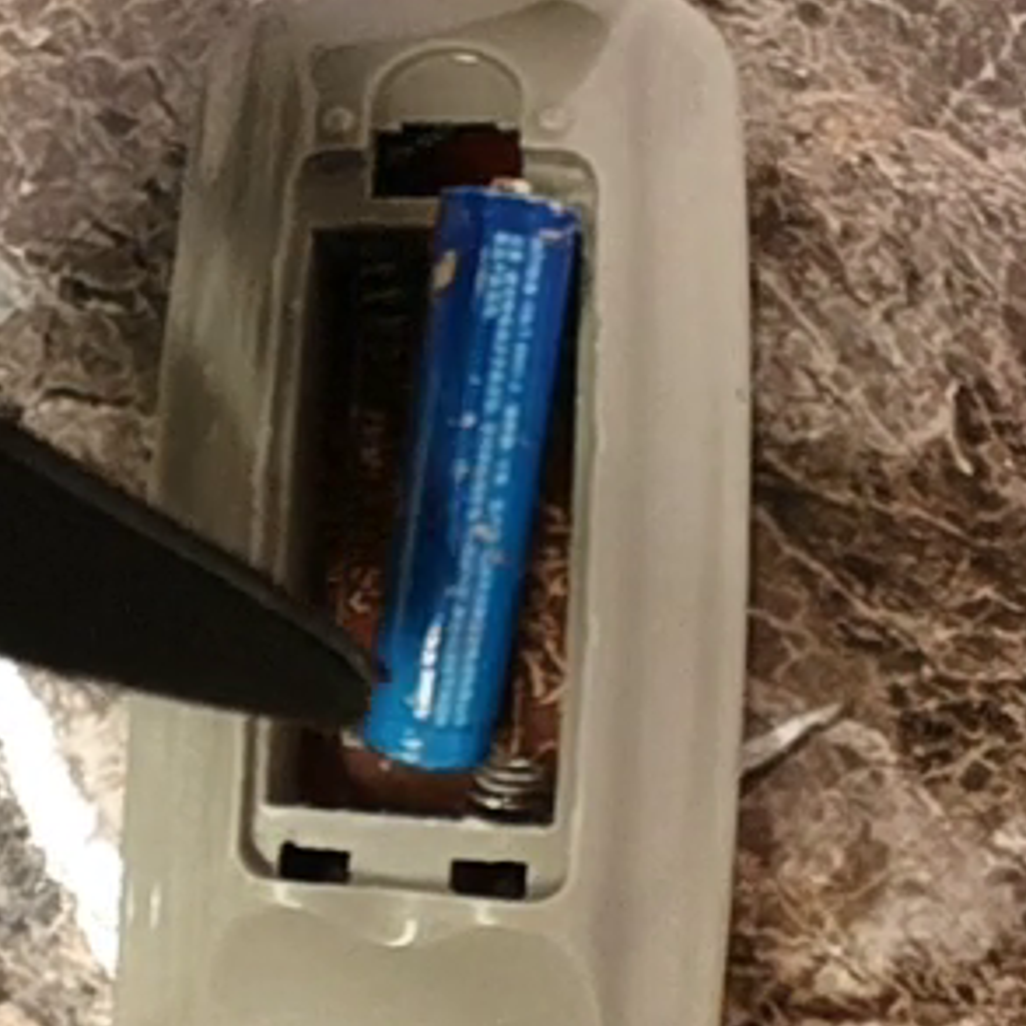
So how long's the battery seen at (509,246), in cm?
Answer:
Physically, the battery seen at (509,246) is about 4.4 centimetres in length.
